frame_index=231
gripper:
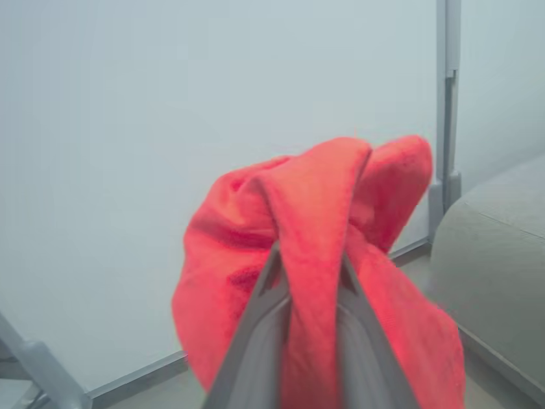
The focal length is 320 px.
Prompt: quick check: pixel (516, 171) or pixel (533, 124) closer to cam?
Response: Pixel (516, 171)

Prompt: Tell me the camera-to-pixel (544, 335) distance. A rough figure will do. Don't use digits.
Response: Three hundred seventy-seven millimetres

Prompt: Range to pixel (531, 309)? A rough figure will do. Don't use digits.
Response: Three hundred eighty-seven millimetres

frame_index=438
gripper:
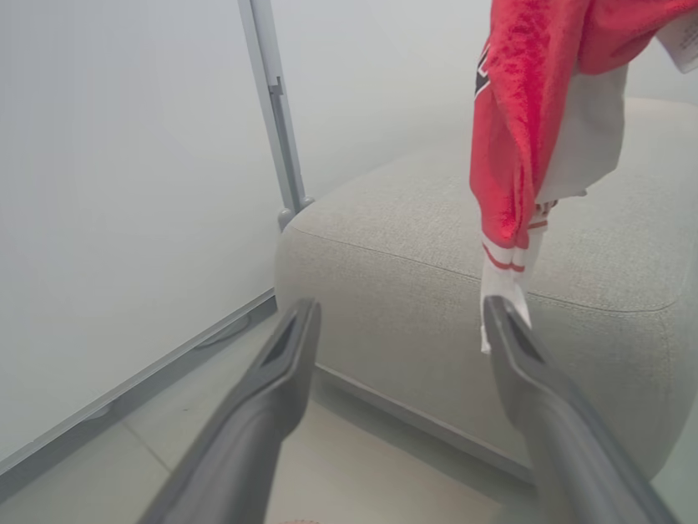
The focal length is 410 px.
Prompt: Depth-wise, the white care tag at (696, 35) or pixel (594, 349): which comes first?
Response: The white care tag at (696, 35)

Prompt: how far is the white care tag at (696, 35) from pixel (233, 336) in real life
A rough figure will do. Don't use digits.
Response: Nine hundred forty-five millimetres

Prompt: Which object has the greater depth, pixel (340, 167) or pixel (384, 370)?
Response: Pixel (340, 167)

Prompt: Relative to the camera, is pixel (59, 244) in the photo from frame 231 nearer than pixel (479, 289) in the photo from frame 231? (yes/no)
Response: No

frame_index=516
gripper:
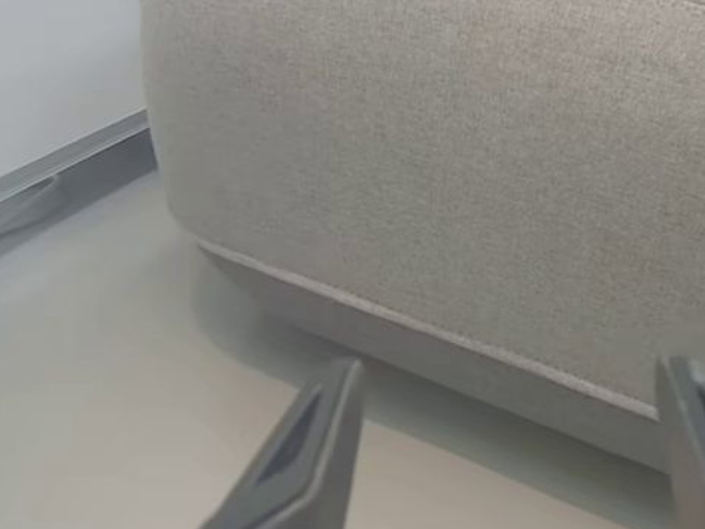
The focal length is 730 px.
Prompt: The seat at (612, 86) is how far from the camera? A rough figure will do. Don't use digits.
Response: Three hundred sixteen millimetres

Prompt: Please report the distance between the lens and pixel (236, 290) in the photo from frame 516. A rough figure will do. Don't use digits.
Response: Six hundred eighty-seven millimetres

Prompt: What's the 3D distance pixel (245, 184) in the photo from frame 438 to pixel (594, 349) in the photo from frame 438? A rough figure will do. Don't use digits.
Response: Seven hundred seventeen millimetres

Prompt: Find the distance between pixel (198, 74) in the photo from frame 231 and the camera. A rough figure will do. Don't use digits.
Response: Five hundred forty-three millimetres

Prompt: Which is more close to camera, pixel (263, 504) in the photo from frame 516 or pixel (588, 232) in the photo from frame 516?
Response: Pixel (263, 504) in the photo from frame 516

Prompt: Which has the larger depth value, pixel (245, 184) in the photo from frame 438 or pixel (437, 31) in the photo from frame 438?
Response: Pixel (437, 31) in the photo from frame 438

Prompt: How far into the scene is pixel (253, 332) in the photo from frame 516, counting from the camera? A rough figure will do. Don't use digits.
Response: Six hundred forty-five millimetres

